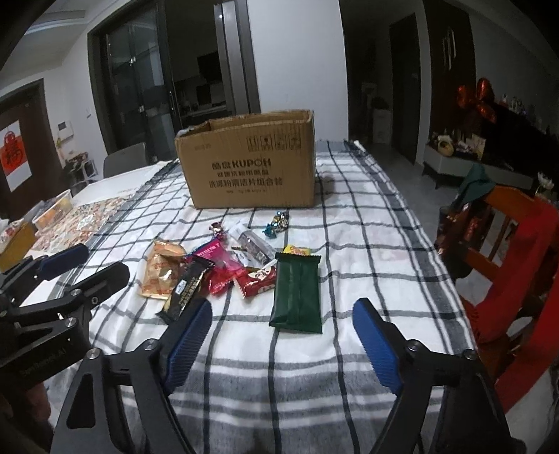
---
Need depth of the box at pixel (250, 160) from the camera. I'd estimate 335 mm.
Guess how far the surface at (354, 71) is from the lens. Close to 2848 mm.
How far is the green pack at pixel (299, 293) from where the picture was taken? About 217 mm from the camera.
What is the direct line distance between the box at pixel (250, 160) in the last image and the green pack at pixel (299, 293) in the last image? Roughly 219 mm in a straight line.
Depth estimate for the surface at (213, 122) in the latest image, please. Depth: 439 mm.
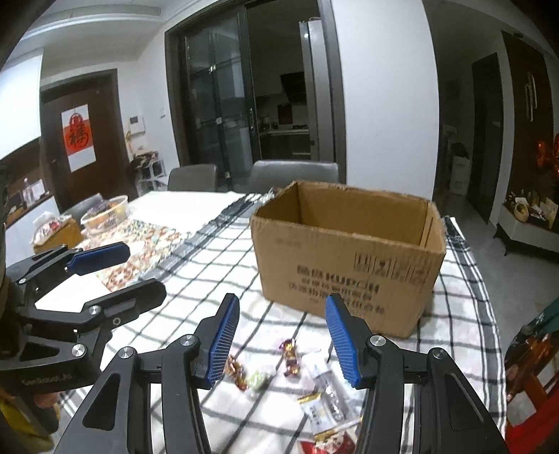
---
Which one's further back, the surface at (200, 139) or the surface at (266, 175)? The surface at (200, 139) is further away.
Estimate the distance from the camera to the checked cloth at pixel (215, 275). That's 411 mm.
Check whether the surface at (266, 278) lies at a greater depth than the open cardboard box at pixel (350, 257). yep
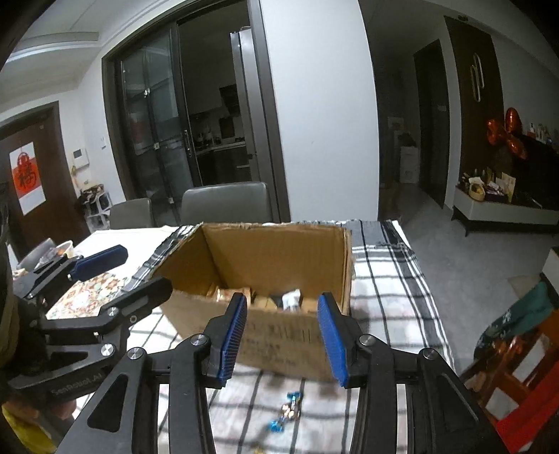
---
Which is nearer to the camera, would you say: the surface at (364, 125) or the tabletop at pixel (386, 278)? Pretty sure it's the tabletop at pixel (386, 278).
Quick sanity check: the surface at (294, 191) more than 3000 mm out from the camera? nope
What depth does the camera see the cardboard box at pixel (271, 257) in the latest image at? Estimated at 330 mm.
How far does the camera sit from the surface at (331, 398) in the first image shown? Somewhere near 136 mm.
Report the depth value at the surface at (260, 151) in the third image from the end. That's 322 mm.
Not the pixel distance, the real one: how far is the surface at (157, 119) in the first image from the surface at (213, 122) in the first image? roughly 1551 mm
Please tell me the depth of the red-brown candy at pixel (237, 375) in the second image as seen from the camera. Roughly 217 mm from the viewpoint.
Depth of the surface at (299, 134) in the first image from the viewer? It's roughly 296 mm from the lens.
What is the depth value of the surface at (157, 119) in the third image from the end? About 1506 mm from the camera.
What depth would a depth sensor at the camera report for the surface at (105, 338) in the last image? I'd say 71 mm.
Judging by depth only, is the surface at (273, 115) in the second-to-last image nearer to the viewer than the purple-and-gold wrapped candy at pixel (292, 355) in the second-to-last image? nope
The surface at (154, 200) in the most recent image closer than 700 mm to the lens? nope
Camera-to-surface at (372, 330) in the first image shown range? 87 mm.
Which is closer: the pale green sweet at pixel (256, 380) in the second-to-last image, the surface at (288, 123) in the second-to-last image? Should be the pale green sweet at pixel (256, 380) in the second-to-last image.
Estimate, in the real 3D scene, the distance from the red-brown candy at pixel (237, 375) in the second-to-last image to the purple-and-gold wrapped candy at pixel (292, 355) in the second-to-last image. Close to 72 mm.
